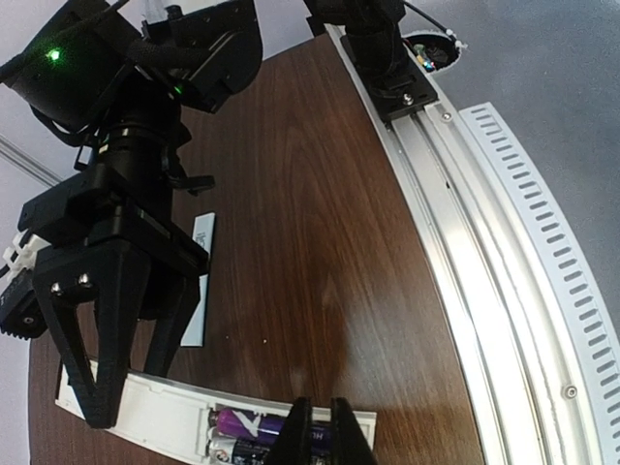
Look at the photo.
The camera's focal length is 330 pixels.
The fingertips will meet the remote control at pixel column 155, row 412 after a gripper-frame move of 64 mm left, 16 mm down and 4 mm forward.
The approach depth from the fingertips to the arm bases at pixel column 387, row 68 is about 326 mm.
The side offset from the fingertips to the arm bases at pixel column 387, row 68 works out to 76 mm right.
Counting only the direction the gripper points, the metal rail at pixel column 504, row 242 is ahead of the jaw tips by 153 mm.
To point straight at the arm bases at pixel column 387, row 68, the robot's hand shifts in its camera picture up.
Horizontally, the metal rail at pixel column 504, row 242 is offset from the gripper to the right.
